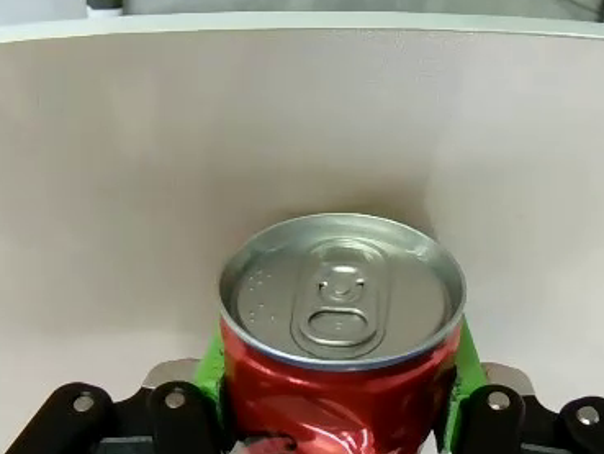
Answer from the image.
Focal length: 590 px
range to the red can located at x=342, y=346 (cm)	11
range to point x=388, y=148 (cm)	14
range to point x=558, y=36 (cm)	12
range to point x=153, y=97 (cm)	12
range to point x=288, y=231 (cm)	13
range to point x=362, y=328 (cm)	11
